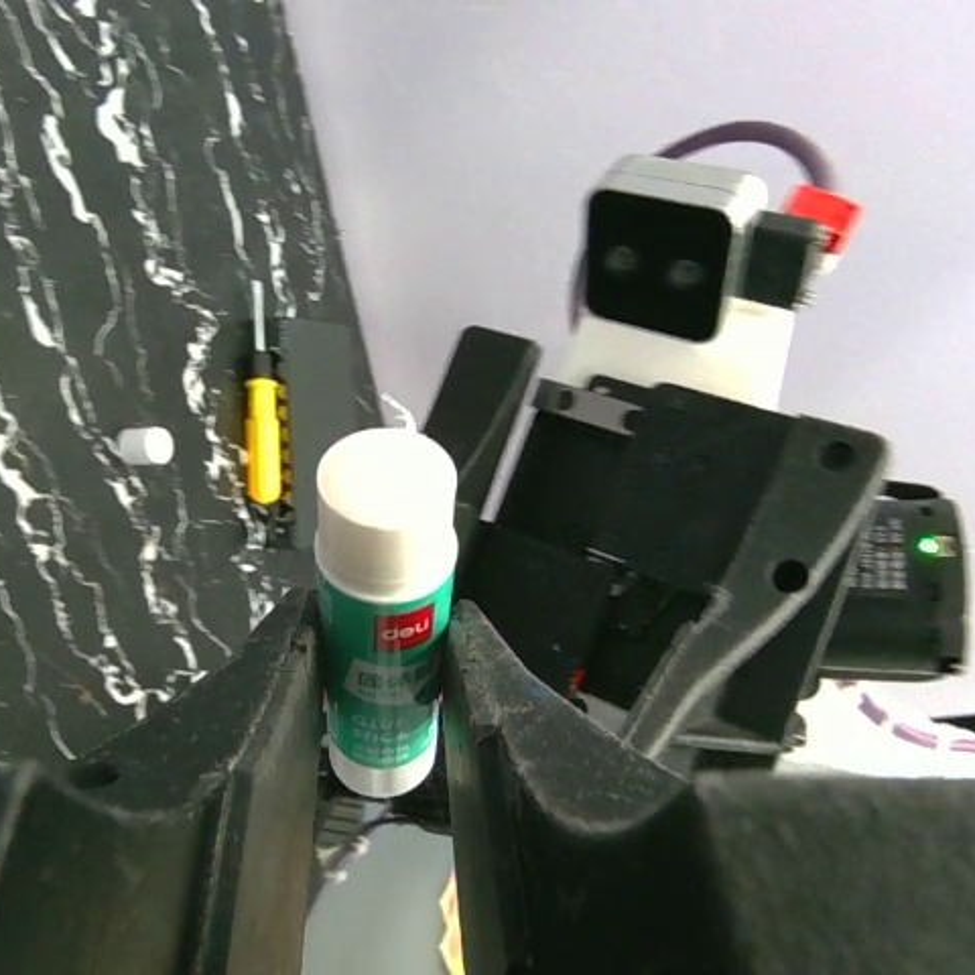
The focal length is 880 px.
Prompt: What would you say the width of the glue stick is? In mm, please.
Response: 18 millimeters

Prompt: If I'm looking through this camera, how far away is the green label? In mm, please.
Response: 122 millimeters

